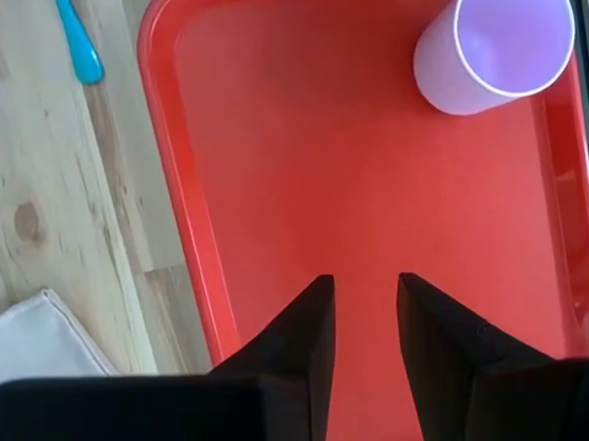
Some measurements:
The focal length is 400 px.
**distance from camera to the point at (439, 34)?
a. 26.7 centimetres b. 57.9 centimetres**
a.

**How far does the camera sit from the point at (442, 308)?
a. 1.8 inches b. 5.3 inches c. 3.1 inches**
c.

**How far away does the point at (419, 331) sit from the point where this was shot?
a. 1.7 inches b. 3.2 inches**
b.

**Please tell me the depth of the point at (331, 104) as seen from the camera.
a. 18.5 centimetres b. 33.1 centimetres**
b.

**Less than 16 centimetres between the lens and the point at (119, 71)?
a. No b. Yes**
a.

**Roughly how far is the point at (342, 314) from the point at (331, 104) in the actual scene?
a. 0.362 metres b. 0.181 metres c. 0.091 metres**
b.

